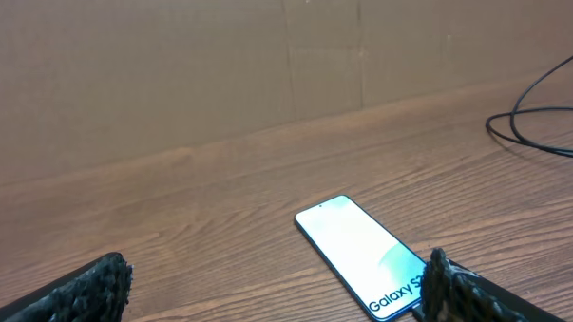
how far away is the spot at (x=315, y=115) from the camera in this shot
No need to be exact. 648 millimeters
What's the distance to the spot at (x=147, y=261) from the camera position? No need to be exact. 346 millimeters
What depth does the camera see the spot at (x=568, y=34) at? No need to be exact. 704 millimeters
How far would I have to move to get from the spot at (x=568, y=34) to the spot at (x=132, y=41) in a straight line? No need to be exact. 921 millimeters
